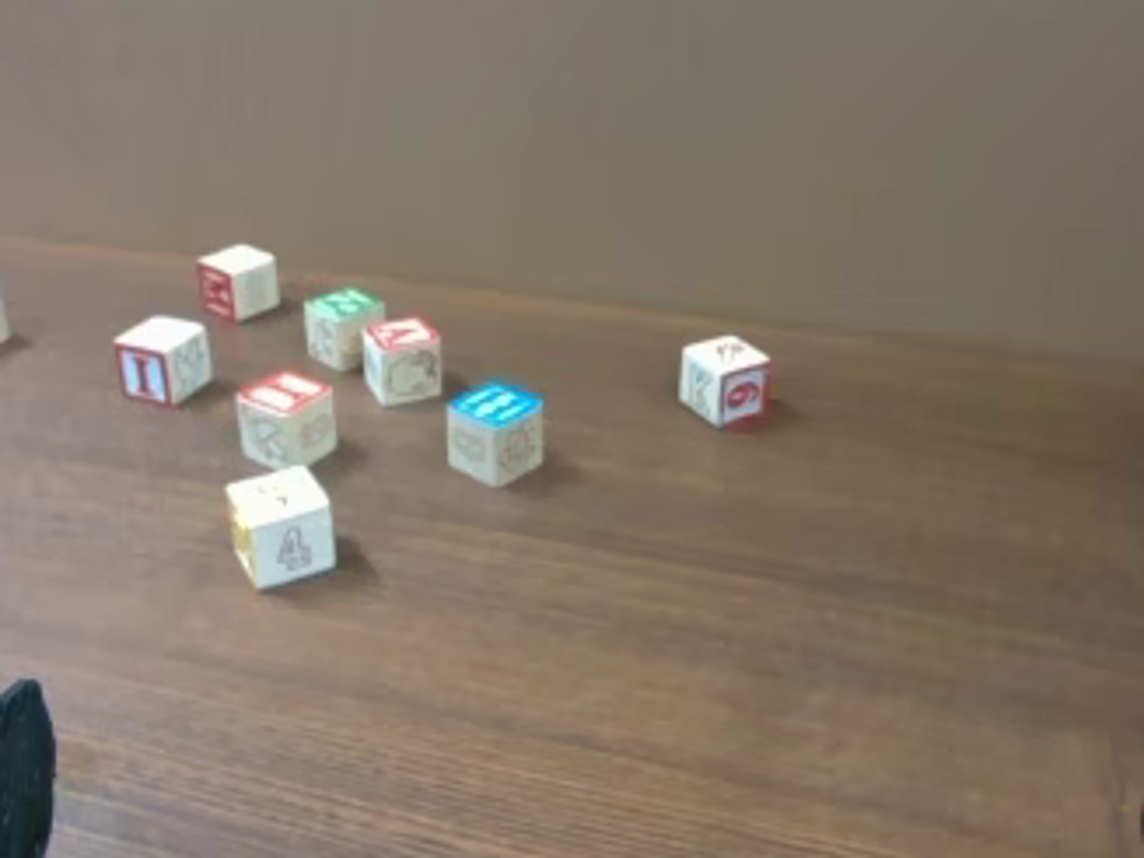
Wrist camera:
### If a robot mixed up left and right and fetched what it thought was the left one of the cream cube at (725, 365) and the cat cube at (166, 344) in this image, which would it bring, the cat cube at (166, 344) or the cream cube at (725, 365)?
the cream cube

### If the camera had to dodge the cat cube at (166, 344), which way should it dodge, left or right?
right

